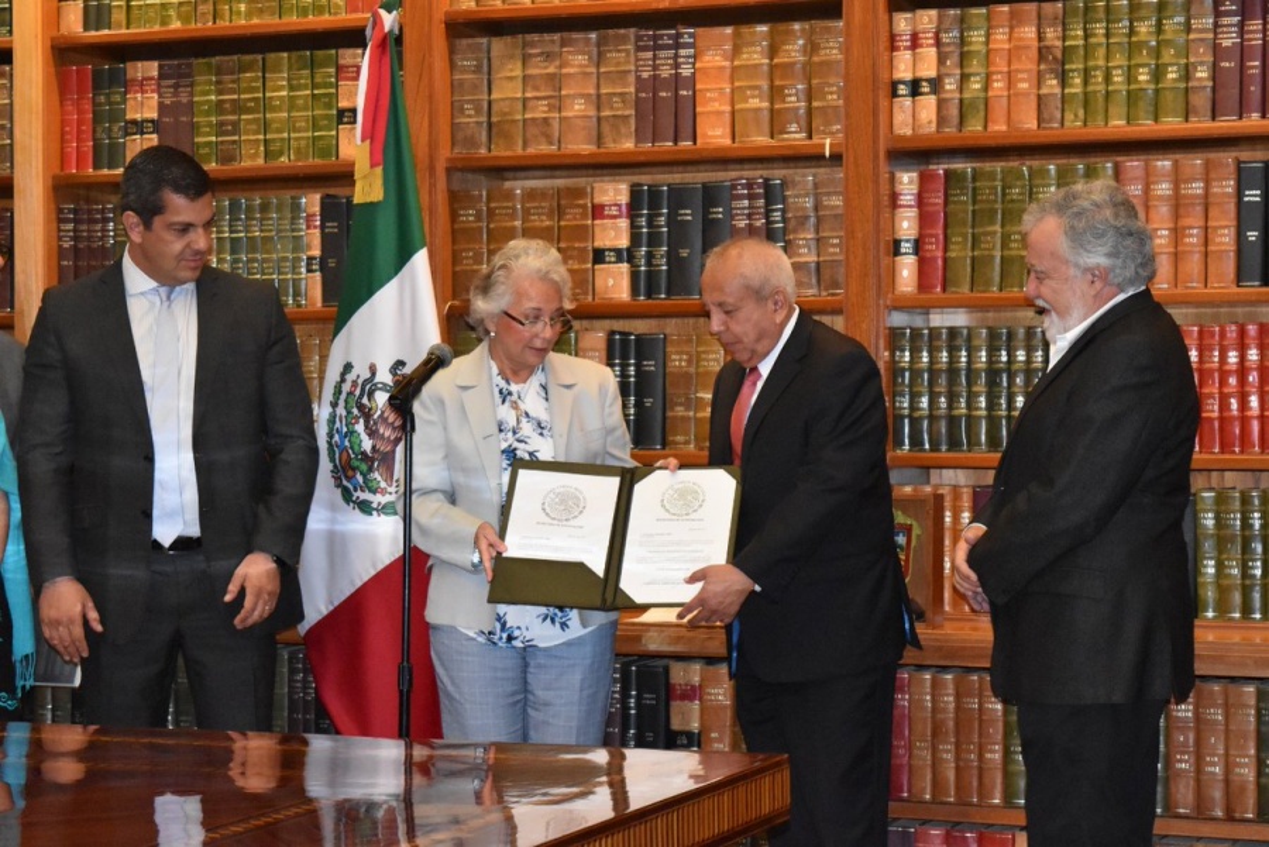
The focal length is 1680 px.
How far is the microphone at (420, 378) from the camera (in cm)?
326.8
